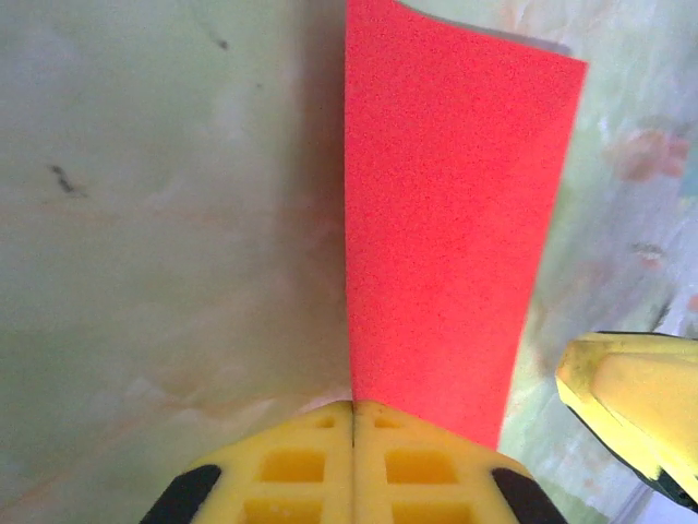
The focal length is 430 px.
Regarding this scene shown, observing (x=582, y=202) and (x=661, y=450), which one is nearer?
(x=661, y=450)

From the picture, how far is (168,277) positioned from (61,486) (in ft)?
0.122

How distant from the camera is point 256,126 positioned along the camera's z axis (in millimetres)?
72

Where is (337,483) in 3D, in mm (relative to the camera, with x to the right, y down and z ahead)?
(-2, 31, 60)

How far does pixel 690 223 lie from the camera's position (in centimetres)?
29.5

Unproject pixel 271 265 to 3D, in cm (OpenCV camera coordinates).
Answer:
(-1.5, 0.1, 8.2)

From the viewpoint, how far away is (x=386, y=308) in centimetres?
10.2

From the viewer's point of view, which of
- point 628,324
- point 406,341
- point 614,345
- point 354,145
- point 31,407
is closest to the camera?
point 31,407

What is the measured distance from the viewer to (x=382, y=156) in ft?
0.292

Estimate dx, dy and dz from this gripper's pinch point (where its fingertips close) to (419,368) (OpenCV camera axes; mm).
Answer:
(18, -1, 21)

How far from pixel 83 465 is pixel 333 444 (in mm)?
41

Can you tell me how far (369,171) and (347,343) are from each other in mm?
40

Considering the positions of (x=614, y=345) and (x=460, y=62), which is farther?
(x=614, y=345)

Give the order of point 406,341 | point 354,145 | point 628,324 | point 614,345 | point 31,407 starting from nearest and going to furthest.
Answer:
point 31,407
point 354,145
point 406,341
point 614,345
point 628,324

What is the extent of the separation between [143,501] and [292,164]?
68 millimetres

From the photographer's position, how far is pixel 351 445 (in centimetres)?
7.1

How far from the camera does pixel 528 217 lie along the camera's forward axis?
13.6 cm

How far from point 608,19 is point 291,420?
15.7 cm

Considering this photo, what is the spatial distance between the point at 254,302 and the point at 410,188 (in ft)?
0.140

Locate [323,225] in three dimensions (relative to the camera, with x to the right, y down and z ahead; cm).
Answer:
(-0.5, -0.7, 8.7)

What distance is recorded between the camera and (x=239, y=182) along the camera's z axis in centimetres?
7.3

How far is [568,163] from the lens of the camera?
0.150 meters

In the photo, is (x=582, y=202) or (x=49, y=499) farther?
(x=582, y=202)

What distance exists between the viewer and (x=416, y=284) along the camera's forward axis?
0.107m

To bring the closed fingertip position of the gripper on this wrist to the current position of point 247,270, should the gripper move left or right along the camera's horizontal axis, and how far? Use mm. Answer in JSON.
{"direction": "left", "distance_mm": 20}

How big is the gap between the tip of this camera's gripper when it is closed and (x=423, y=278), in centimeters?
3.4

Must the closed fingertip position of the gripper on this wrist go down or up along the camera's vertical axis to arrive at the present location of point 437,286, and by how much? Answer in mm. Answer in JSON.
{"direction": "up", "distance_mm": 23}
